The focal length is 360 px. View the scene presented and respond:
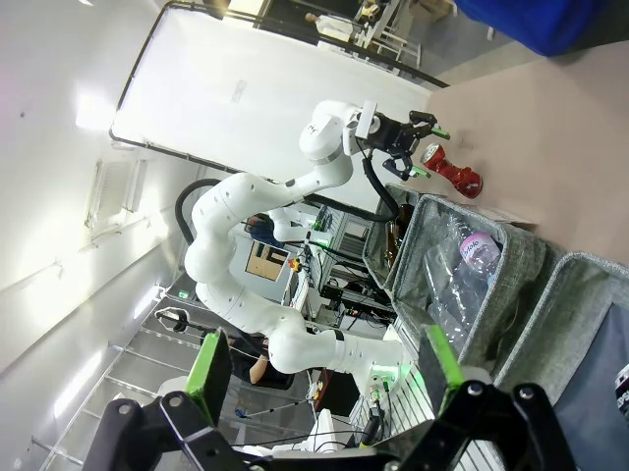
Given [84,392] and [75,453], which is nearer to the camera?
[75,453]

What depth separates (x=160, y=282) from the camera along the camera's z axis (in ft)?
15.319

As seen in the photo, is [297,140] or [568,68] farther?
[297,140]

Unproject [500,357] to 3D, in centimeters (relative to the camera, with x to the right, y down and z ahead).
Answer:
(25.0, 15.4, 42.1)

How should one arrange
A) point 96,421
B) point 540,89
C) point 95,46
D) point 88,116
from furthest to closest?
point 96,421, point 88,116, point 95,46, point 540,89

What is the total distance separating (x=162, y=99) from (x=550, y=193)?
1958 mm

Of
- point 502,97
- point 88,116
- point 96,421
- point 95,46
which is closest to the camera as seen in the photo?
point 502,97

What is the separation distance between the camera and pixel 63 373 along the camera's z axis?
7.632ft

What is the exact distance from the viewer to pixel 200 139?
184.1cm

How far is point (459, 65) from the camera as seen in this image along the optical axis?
2656mm

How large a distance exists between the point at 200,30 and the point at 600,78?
6.773 ft

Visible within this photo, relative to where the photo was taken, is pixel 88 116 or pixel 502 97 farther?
pixel 88 116

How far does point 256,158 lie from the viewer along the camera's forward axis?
1898 mm

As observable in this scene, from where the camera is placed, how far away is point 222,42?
5.926 feet

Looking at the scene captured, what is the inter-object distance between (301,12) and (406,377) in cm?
517.9

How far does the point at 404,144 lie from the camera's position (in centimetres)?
70.6

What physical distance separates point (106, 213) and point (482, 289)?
2.992 metres

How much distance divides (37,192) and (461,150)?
2211mm

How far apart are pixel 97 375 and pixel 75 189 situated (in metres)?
2.051

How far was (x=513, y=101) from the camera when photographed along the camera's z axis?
57.0cm

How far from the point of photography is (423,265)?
640 millimetres

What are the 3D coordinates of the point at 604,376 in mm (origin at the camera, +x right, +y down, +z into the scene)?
(296, 136, 260)

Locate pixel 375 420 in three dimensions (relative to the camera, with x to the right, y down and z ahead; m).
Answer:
(0.175, 0.518, 0.946)
